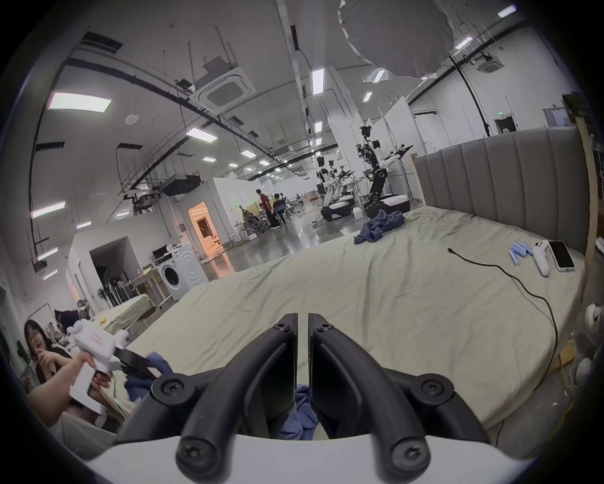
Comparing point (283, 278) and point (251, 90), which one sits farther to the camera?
point (251, 90)

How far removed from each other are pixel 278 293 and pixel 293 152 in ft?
28.302

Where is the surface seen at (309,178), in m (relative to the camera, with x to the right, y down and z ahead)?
(0.367, -2.989, 8.024)

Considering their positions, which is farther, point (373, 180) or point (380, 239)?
point (373, 180)

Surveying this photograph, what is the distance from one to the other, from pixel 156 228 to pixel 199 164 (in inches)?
142.32

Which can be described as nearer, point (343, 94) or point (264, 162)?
point (343, 94)

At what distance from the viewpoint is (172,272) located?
2.581 meters

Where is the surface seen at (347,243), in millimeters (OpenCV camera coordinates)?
(262, 5, 1013)

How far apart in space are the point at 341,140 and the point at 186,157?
6990 mm

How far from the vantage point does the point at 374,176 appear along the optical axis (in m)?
2.508

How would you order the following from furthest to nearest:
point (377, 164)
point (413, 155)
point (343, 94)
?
point (343, 94) > point (377, 164) > point (413, 155)

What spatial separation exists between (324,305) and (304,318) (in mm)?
72

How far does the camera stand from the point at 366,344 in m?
0.328

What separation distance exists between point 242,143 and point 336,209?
604.4 cm

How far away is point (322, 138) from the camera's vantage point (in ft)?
24.615

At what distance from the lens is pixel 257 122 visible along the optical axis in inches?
275.55

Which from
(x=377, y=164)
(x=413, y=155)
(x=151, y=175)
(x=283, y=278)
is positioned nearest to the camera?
(x=283, y=278)

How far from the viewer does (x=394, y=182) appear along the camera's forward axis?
3780mm

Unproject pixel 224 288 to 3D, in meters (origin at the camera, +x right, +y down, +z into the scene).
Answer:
(-0.488, 0.289, 1.039)

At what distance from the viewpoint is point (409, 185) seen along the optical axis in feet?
10.281

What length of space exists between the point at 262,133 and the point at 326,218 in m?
6.467

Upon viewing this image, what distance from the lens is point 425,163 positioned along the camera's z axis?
86.9 cm

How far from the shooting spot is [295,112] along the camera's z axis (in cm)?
705.3
